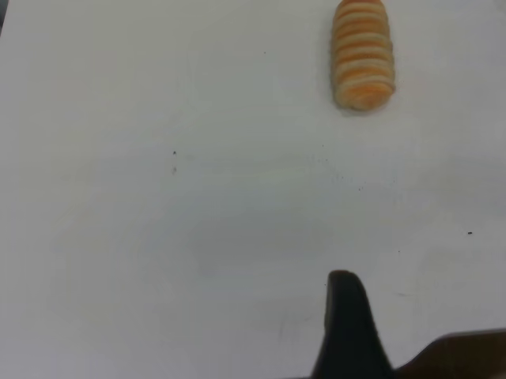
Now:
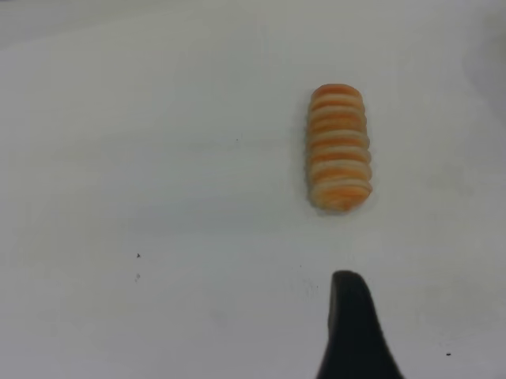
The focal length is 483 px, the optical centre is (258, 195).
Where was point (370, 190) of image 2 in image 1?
[394, 89]
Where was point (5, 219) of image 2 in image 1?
[53, 123]
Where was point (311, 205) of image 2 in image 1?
[337, 107]
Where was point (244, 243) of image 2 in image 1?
[273, 141]
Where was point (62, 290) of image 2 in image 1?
[107, 182]
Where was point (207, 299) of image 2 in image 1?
[240, 189]
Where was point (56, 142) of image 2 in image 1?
[97, 58]
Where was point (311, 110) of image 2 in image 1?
[336, 21]
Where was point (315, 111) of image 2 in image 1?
[340, 20]
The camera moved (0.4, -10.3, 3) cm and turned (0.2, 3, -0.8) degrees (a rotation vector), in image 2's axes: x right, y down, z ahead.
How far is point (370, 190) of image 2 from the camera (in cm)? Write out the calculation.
In image 1: (394, 89)
Lens distortion: small
Corrected for the turn = (394, 89) rotated by (-0.2, -3, 0.8) degrees = (368, 94)
Disparity in y = 94 - 190 = -96 px
Pixels from centre = 94 - 195 = -101 px
Depth = (focal length * move down - pixels from centre * move ahead) / disparity = (483 * (-10.3) - (-101) * 3) / (-96) = (-4974.9 - (-303)) / (-96) = -4671.9 / (-96) = 48.7 cm
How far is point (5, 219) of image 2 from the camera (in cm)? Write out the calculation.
In image 1: (53, 123)
Lens distortion: small
Corrected for the turn = (53, 123) rotated by (-0.2, -3, 0.8) degrees = (24, 120)
Disparity in y = 120 - 219 = -99 px
Pixels from centre = 120 - 195 = -75 px
Depth = (focal length * move down - pixels from centre * move ahead) / disparity = (483 * (-10.3) - (-75) * 3) / (-99) = (-4974.9 - (-225)) / (-99) = -4749.9 / (-99) = 48.0 cm
